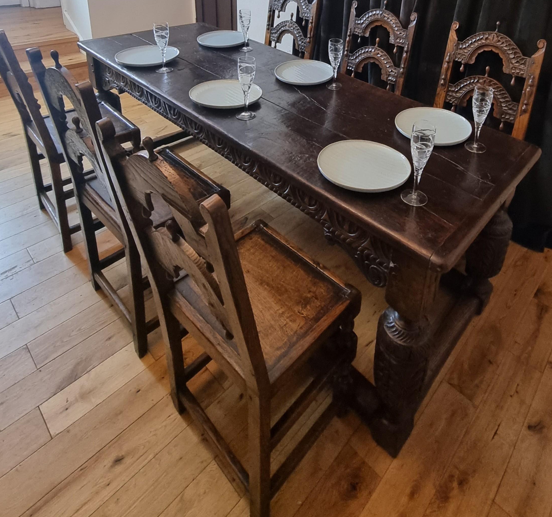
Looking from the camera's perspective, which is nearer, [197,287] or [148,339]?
[197,287]

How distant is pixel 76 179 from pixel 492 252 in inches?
58.8

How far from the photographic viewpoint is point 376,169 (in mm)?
1112

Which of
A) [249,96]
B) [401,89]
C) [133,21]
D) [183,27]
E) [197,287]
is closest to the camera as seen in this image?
[197,287]

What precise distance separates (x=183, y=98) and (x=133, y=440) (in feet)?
3.75

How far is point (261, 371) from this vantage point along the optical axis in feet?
2.83

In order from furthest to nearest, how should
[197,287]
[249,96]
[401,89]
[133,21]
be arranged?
1. [133,21]
2. [401,89]
3. [249,96]
4. [197,287]

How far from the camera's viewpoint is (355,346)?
1.24 metres

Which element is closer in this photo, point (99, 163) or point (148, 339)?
point (99, 163)

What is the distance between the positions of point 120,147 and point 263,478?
2.69 ft

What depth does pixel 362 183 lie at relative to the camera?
1057 millimetres

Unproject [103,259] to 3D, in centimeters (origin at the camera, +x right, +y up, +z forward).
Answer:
(-70, 0, 172)

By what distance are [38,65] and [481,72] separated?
5.67ft

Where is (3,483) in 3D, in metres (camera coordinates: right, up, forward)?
(-0.76, -0.63, 1.20)

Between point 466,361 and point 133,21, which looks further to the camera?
point 133,21

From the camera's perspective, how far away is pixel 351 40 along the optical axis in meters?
1.93

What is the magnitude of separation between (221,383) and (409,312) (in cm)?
73

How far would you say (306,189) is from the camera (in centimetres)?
109

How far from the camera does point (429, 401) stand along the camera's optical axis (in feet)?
4.63

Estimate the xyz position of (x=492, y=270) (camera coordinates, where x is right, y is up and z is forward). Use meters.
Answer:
(0.78, -0.04, 1.52)

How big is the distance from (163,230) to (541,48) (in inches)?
55.7

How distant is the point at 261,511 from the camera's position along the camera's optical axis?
3.51ft

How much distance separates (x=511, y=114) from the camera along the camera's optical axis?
1.49 meters
